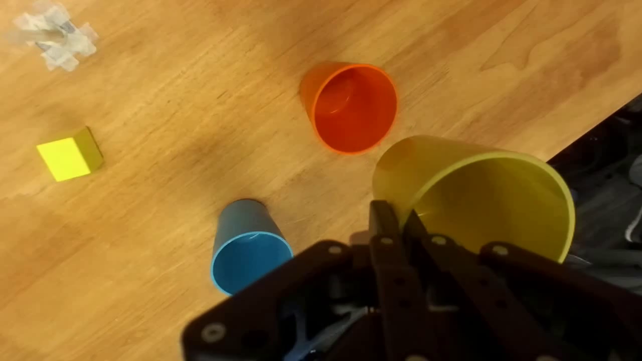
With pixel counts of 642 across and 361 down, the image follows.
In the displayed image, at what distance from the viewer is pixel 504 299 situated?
0.091 meters

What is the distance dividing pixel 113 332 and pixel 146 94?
289 mm

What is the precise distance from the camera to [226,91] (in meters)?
0.351

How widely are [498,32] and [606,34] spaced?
158mm

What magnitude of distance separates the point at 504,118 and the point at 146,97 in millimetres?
409

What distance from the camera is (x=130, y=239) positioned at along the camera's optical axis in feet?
1.276

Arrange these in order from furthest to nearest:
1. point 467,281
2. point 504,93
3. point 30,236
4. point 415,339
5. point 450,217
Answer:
point 504,93
point 30,236
point 450,217
point 467,281
point 415,339

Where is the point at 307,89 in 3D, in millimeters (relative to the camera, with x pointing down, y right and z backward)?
(-83, -13, -329)

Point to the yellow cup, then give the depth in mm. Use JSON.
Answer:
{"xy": [481, 196], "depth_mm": 202}

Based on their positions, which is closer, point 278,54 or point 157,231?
point 278,54

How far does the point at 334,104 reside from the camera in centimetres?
38.3

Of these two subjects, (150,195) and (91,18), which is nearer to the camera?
(91,18)

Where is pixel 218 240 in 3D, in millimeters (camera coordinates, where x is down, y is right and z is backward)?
(55, -96, -344)

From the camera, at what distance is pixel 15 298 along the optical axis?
0.380 metres

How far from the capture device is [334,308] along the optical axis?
0.123 metres

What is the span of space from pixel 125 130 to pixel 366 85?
0.751 feet

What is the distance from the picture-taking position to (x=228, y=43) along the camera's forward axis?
333 millimetres

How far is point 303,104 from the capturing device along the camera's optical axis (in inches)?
14.06
